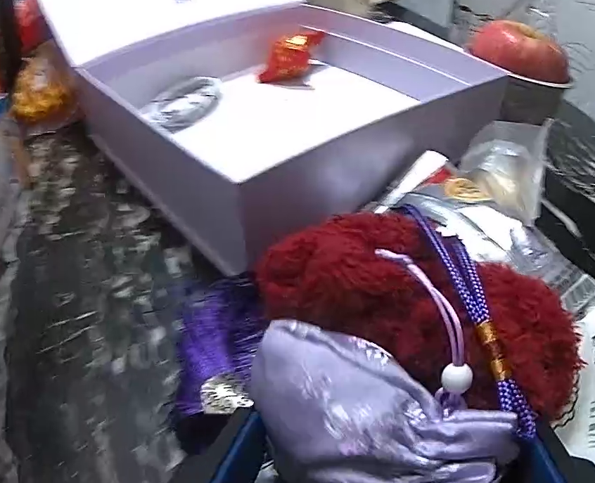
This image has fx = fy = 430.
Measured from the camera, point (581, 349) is 11 centimetres away.
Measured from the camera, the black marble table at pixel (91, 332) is 18 centimetres away.
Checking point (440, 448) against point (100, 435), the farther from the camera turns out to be point (100, 435).
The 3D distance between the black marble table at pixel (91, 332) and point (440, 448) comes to 16 centimetres.
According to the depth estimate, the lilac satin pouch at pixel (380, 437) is 8 centimetres from the camera.
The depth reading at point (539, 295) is 10 centimetres.
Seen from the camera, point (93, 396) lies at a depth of 16 centimetres.
